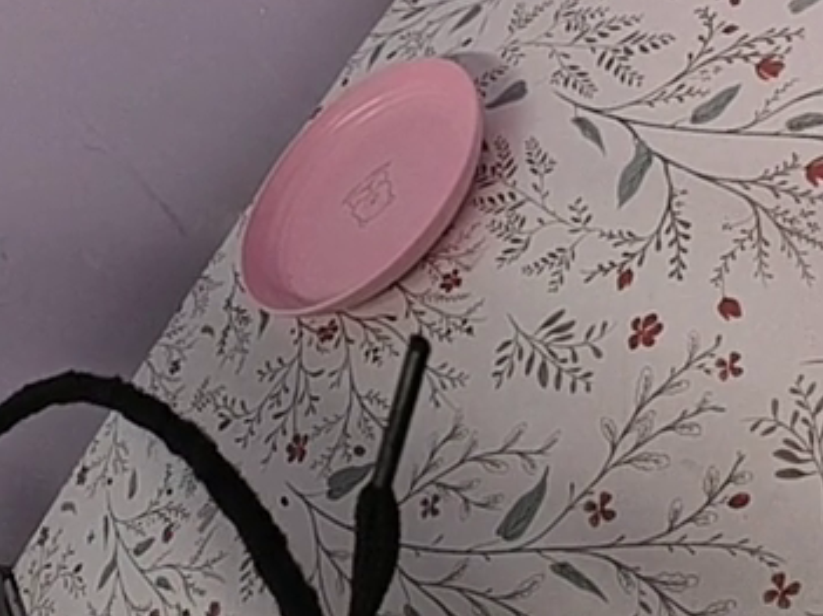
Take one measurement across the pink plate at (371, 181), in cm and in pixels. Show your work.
True span: about 19.1 cm
Edge pixels: (264, 305), (465, 76)
Span in the image = sqrt((465 - 264)^2 + (305 - 76)^2) = 305 px
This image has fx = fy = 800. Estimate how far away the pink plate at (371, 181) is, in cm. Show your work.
Distance from the camera = focal length * true span / span in the image = 800 * 19.1 / 305 = 50.1 cm
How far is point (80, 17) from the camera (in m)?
0.610
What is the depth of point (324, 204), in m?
0.547
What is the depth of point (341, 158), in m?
0.562
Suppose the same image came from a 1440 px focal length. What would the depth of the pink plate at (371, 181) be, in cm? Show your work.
Distance from the camera = focal length * true span / span in the image = 1440 * 19.1 / 305 = 90.2 cm
